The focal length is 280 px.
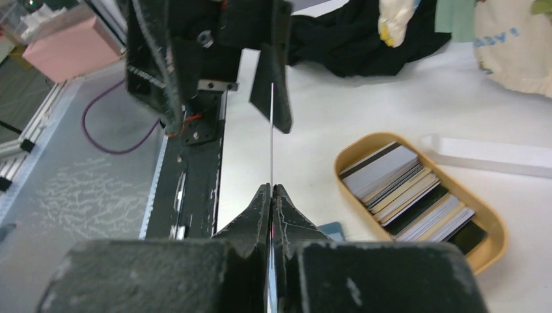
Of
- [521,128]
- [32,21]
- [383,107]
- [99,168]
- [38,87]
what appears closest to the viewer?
[521,128]

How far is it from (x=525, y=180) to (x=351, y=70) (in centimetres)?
28.2

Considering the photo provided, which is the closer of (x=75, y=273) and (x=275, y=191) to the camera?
(x=75, y=273)

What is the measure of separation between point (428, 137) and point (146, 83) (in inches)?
13.02

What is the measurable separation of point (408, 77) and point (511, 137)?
0.172 m

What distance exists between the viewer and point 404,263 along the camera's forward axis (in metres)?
0.032

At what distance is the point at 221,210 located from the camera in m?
0.422

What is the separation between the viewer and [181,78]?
0.806 feet

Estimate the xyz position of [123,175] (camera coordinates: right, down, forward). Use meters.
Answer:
(-0.284, 0.033, 0.525)

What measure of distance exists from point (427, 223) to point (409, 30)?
352 millimetres

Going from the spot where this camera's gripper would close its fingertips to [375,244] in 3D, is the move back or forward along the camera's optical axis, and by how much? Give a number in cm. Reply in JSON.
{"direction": "back", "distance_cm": 11.6}

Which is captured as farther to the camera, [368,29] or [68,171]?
[68,171]

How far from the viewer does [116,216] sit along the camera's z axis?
469mm

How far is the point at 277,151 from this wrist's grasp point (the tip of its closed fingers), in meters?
0.307

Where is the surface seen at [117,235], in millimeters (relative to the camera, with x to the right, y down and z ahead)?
(-250, 123, 445)

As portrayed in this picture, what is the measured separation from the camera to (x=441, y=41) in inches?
18.77

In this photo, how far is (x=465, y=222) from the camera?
297 millimetres

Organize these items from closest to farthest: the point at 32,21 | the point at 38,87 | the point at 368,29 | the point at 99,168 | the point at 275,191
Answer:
the point at 275,191
the point at 368,29
the point at 99,168
the point at 32,21
the point at 38,87

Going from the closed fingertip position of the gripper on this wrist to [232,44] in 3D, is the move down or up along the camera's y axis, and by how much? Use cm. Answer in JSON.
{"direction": "up", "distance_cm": 12.0}

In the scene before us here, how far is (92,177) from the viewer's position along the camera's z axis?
54.7 cm

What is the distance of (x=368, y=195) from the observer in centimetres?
32.8

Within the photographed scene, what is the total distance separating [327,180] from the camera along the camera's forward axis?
1.308 ft

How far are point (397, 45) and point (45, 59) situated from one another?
94.3cm

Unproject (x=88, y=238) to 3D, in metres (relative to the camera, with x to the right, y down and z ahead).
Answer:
(-0.306, 0.133, 0.460)

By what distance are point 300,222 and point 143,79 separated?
185 mm

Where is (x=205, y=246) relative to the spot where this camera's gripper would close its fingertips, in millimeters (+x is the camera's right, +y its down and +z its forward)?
(-7, -6, -116)

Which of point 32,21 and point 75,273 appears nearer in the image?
point 75,273
